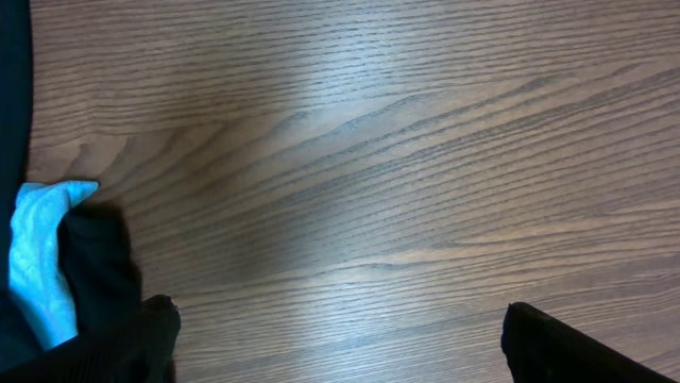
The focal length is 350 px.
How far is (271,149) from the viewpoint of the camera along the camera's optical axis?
0.245 meters

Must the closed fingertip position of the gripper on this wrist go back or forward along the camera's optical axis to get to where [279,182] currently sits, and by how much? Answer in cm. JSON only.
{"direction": "forward", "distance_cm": 15.7}

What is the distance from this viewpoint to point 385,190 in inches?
10.41

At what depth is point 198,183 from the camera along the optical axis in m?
0.245

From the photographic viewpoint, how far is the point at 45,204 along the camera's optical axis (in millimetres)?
216

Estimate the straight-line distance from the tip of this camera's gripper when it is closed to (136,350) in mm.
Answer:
49

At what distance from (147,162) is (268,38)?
118 mm

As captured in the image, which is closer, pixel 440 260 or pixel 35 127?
pixel 35 127

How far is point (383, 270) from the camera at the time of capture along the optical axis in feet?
0.925

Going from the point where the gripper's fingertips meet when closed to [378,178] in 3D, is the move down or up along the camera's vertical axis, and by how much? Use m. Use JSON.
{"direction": "up", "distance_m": 0.045}

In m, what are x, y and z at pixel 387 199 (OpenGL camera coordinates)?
(0.035, -0.005, -0.266)

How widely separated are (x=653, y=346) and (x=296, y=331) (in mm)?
358

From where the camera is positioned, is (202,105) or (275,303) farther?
(275,303)

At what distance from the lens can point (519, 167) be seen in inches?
10.77

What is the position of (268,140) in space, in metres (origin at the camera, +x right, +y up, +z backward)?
(-0.052, 0.036, -0.244)

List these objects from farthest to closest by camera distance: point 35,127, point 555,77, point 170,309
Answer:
point 555,77
point 35,127
point 170,309

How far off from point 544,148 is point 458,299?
143 millimetres

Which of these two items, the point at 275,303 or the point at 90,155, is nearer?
the point at 90,155

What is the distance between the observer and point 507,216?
0.284 metres

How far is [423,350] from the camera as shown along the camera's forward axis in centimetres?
30.8

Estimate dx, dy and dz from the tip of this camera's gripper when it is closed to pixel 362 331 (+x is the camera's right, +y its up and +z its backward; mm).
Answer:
(19, -85, -199)

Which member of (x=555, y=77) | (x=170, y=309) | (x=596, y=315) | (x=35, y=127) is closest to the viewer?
(x=170, y=309)

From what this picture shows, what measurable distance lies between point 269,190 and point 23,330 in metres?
0.187

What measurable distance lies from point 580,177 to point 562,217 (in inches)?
1.43

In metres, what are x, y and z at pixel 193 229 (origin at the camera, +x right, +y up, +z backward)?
(-0.108, -0.027, -0.253)

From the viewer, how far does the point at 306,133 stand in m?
0.246

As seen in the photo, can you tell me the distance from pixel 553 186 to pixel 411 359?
0.630 feet
